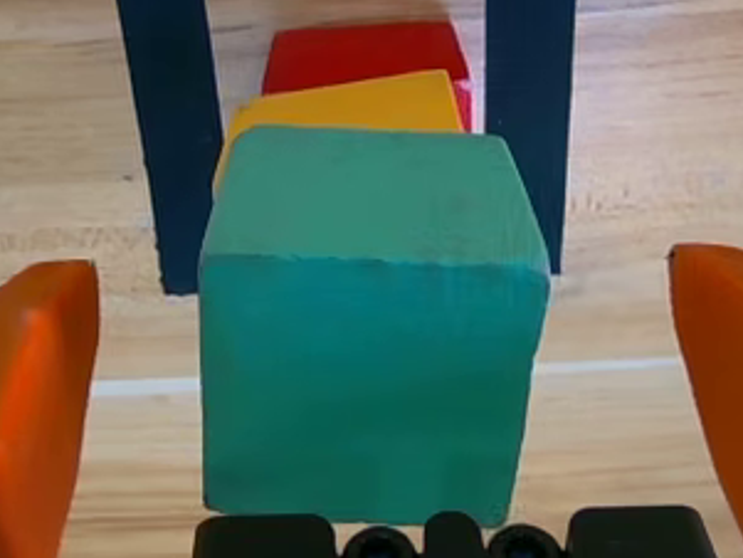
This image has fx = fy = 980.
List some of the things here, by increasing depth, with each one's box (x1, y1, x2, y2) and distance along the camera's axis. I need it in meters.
green block: [200, 126, 550, 526], 0.112 m
yellow block: [215, 69, 462, 190], 0.178 m
red block: [262, 20, 471, 131], 0.207 m

